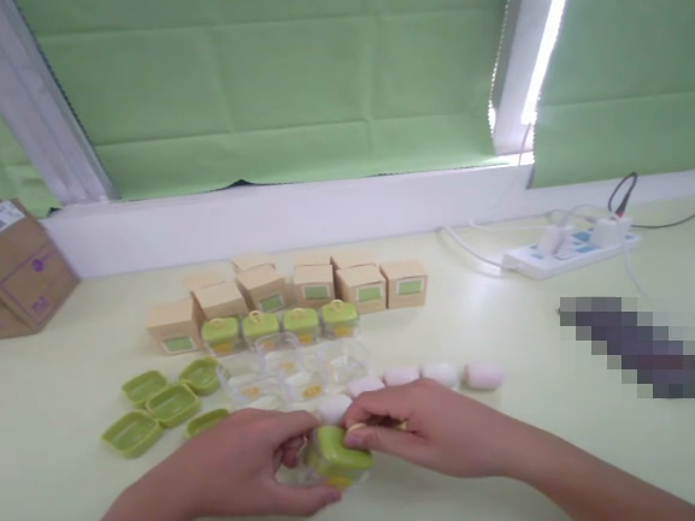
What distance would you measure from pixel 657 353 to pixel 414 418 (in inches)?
13.06

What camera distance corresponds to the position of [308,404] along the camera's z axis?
386 millimetres

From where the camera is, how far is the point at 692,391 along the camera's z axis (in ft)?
1.38

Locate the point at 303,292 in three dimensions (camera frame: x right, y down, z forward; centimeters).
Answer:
(-5.9, 5.6, 51.4)

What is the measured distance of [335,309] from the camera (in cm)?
47.2

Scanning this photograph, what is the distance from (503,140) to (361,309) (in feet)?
1.73

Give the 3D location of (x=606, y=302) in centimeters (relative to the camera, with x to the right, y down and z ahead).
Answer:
(30.2, 6.6, 48.1)

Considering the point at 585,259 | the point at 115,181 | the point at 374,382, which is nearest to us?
the point at 374,382

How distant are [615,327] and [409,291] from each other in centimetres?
23.7

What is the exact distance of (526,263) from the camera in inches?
23.69

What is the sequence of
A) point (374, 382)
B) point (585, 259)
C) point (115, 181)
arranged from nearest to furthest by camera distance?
point (374, 382) < point (585, 259) < point (115, 181)

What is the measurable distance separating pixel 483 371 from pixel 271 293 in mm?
283

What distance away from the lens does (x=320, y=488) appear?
262mm

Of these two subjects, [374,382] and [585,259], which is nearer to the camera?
[374,382]

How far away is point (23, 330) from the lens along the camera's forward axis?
51.7 cm

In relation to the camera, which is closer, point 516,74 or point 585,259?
point 585,259

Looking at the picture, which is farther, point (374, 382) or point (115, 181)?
point (115, 181)

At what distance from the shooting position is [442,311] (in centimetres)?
53.5

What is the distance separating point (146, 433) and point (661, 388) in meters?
0.53

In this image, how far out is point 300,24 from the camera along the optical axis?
24.49 inches

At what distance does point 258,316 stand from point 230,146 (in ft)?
1.43

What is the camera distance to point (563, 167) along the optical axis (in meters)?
0.76

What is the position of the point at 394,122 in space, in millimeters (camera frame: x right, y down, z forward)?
(86, -343, 754)
